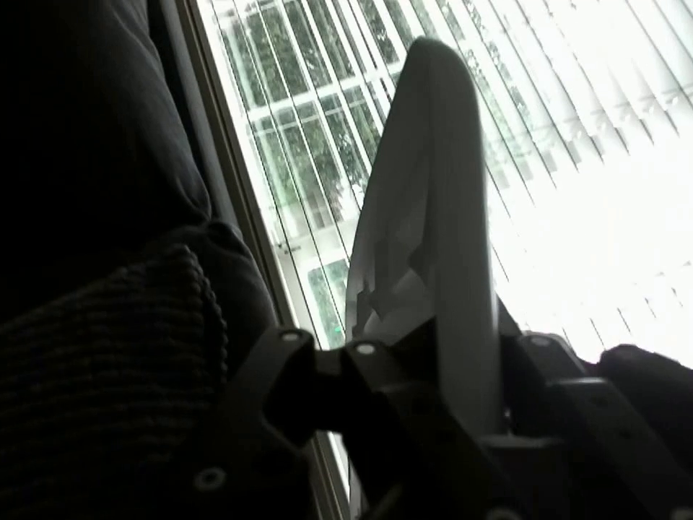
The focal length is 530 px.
1. Is distance camera to the spot at pixel [465, 235] smaller than 3 inches?
Options: Yes | No
No
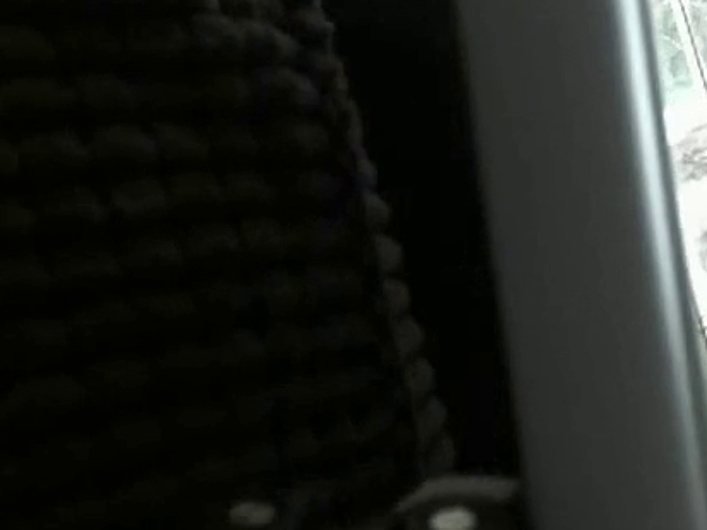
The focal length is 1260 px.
2. Is distance camera to the spot at pixel [309, 258] smaller than 24 inches?
Options: Yes | No
Yes
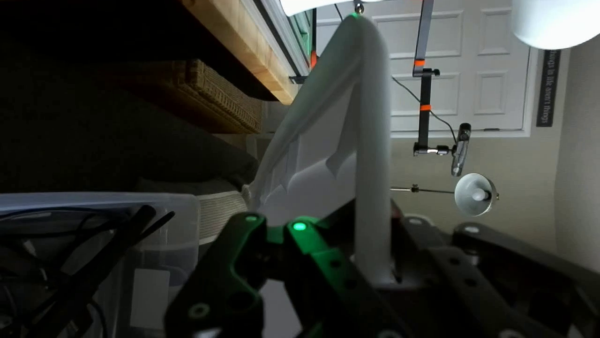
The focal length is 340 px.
3. Is distance camera to the spot at pixel [545, 196] smaller than 130 inches?
Options: Yes | No
Yes
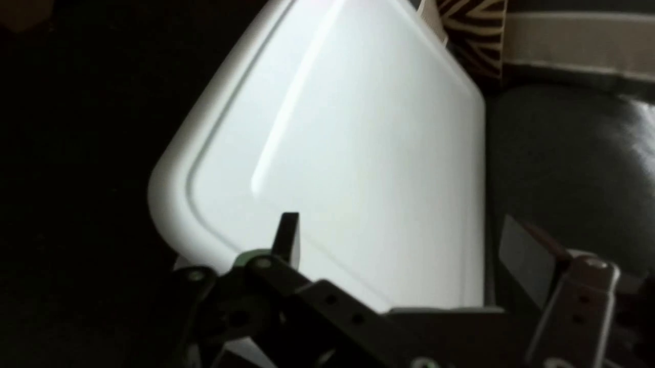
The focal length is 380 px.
4. Is distance camera to the spot at pixel [622, 324] smaller than 7.8 inches?
Options: Yes | No
Yes
